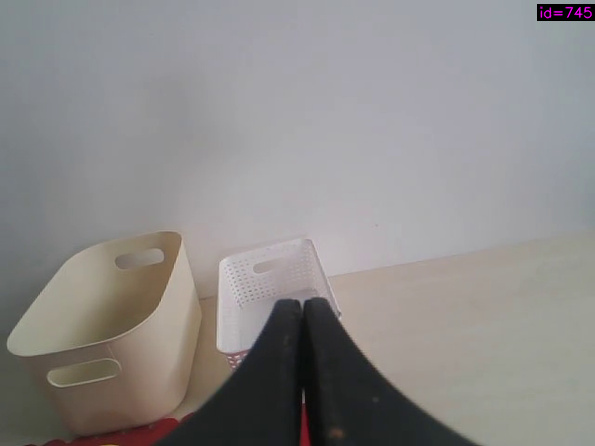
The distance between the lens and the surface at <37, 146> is 25in.
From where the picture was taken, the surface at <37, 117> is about 24in away.
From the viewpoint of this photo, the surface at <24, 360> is 19in away.
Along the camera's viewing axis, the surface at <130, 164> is 26in out.
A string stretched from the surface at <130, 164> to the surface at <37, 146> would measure 5in.
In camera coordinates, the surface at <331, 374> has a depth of 3in.
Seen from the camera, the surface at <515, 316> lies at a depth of 23in.
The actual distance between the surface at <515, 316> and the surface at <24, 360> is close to 23in.
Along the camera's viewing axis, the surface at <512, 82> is 24in out.
